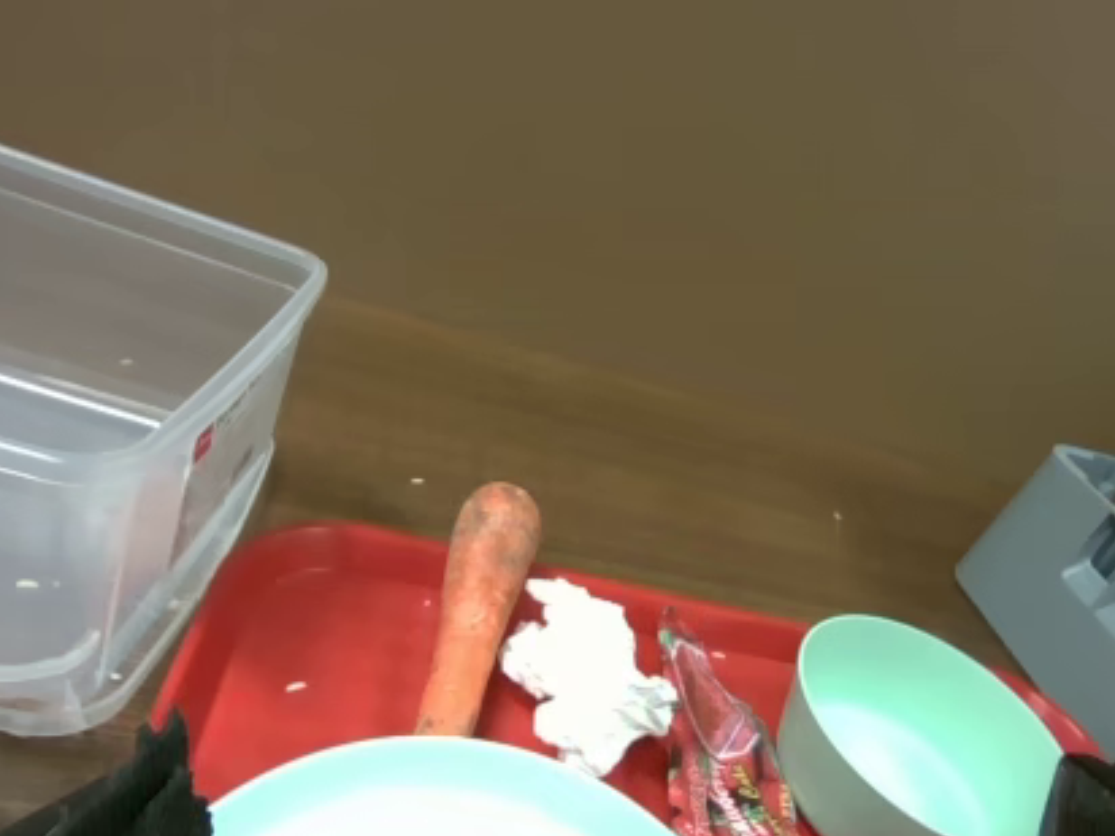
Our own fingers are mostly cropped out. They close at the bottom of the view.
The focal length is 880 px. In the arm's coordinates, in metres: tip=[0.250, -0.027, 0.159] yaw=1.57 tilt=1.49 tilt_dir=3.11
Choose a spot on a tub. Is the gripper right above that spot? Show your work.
Tub: pixel (1, 463)
Spot straight below the gripper: below the image
Offset right in the image ≈ -0.128 m
Offset up in the image ≈ 0.114 m
Image right, in the arm's axes = (cos(yaw), sin(yaw)) = (cos(1.57), sin(1.57)) = (0.001, 1.000)
Image up, in the arm's axes = (-sin(yaw), cos(yaw)) = (-1.000, 0.001)
Move = offset right × image right + offset up × image up = -0.128 × (0.001, 1.000) + 0.114 × (-1.000, 0.001) = (-0.114, -0.128) m
Goal = tip + move = (0.250, -0.027) + (-0.114, -0.128) = (0.136, -0.155) m
Distance to move = √((-0.114)² + (-0.128)²) = 0.171 m
Lined up (within 0.02 m)? 0.171 ≥ 0.02, so no
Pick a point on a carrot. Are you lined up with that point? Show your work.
Carrot: pixel (477, 601)
Spot straight below the gripper: below the image
Offset right in the image ≈ -0.006 m
Offset up in the image ≈ 0.194 m
Image right, in the arm's axes = (cos(yaw), sin(yaw)) = (cos(1.57), sin(1.57)) = (0.001, 1.000)
Image up, in the arm's axes = (-sin(yaw), cos(yaw)) = (-1.000, 0.001)
Move = offset right × image right + offset up × image up = -0.006 × (0.001, 1.000) + 0.194 × (-1.000, 0.001) = (-0.194, -0.006) m
Goal = tip + move = (0.250, -0.027) + (-0.194, -0.006) = (0.056, -0.033) m
Distance to move = √((-0.194)² + (-0.006)²) = 0.194 m
Lined up (within 0.02 m)? 0.194 ≥ 0.02, so no
